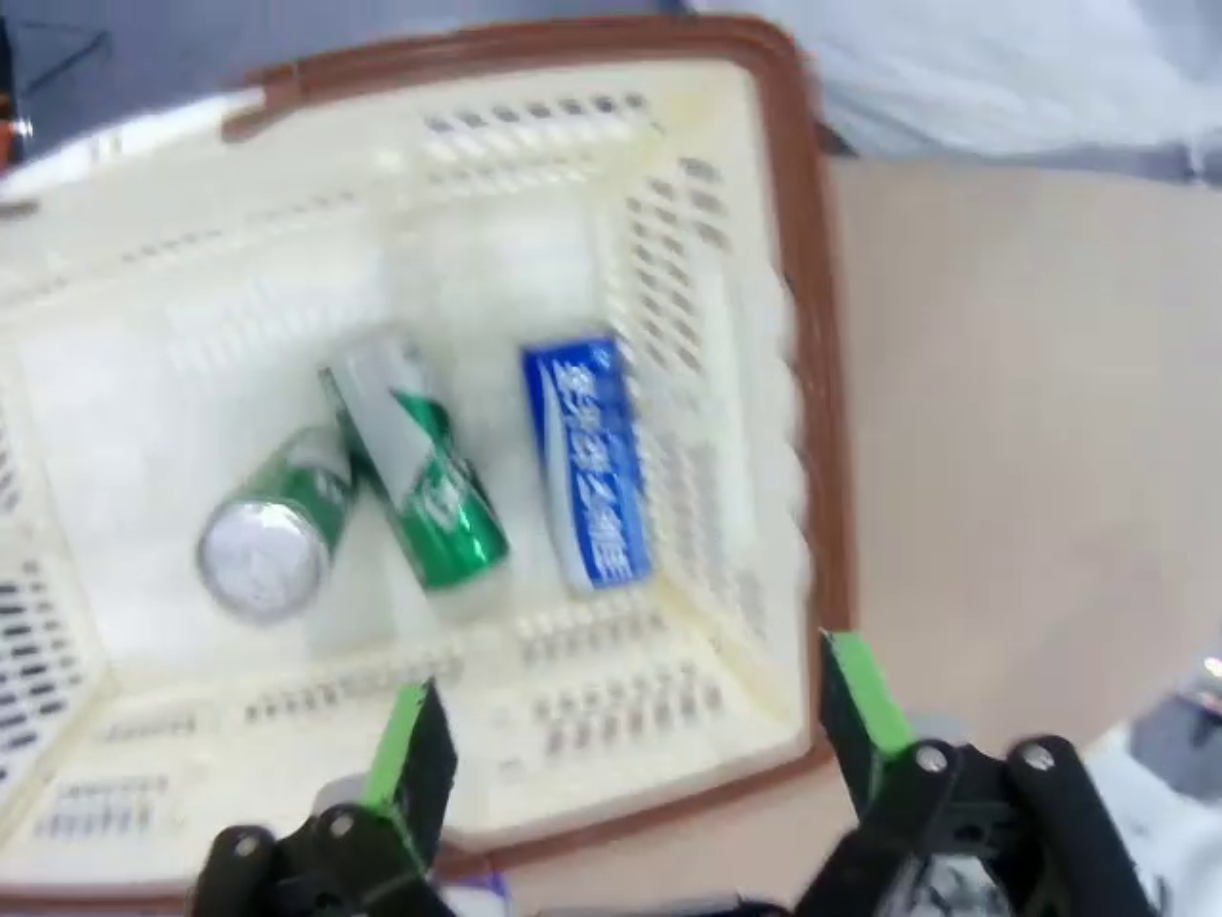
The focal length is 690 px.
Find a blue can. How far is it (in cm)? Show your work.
Position in the image: (583, 461)
Edges: (568, 341), (614, 587)
Apparent size = √((614 − 568)² + (587 − 341)²) = 250 px
Real size ≈ 12.6 cm
Distance = focal length × real size ÷ apparent size = 690 × 12.6 ÷ 250 = 34.8 cm
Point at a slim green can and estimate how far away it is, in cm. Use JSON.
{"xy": [424, 480], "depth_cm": 31.8}
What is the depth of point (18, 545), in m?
0.278
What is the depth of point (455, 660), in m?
0.350
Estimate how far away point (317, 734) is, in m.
0.289
